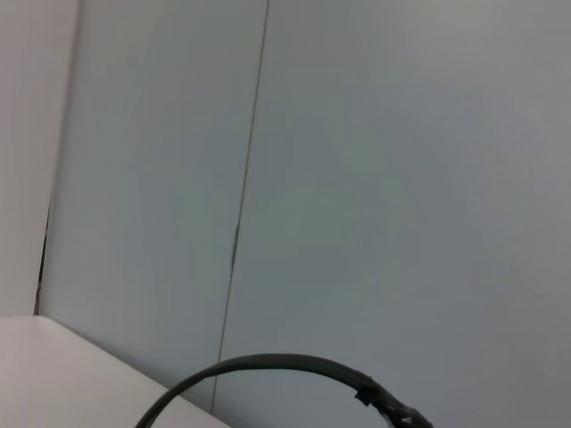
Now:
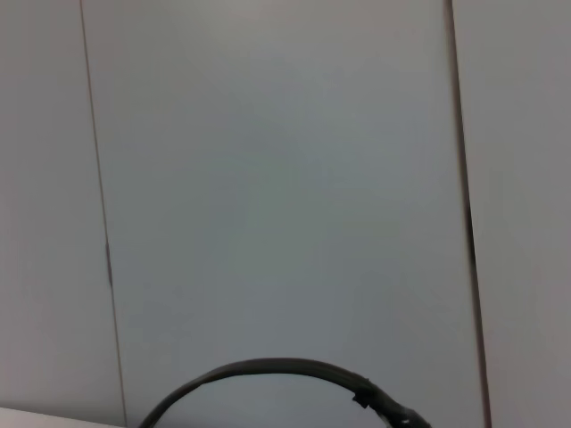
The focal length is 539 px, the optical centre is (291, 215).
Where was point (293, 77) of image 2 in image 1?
[491, 98]
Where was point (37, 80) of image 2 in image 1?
[212, 45]
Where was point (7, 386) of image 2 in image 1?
[114, 333]
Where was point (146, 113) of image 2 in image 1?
[311, 103]
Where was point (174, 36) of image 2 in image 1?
[362, 25]
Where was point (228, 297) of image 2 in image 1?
[348, 321]
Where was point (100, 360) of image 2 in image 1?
[203, 338]
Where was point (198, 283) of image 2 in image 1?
[319, 295]
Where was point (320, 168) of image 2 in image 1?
[496, 211]
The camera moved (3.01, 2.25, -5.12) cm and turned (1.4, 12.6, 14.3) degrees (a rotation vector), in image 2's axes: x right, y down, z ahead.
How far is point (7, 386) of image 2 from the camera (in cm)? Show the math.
Same point in image 1: (114, 333)
Lens distortion: small
Corrected for the turn = (114, 333) rotated by (-1.4, -12.6, -14.3) degrees = (12, 419)
Parallax in y = 419 - 386 = 33 px
Pixels from centre = 419 - 215 = 204 px
Depth = (focal length * move down - pixels from centre * move ahead) / parallax = (539 * 2.25 - 204 * (-5.12)) / 33 = (1212.75 - (-1044.48)) / 33 = 2257.23 / 33 = 68.4 cm
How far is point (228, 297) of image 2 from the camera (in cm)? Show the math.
Same point in image 1: (348, 321)
Lens distortion: small
Corrected for the turn = (348, 321) rotated by (-1.4, -12.6, -14.3) degrees = (256, 332)
Parallax in y = 332 - 297 = 35 px
Pixels from centre = 332 - 215 = 117 px
Depth = (focal length * move down - pixels from centre * move ahead) / parallax = (539 * 2.25 - 117 * (-5.12)) / 35 = (1212.75 - (-599.04)) / 35 = 1811.79 / 35 = 51.8 cm
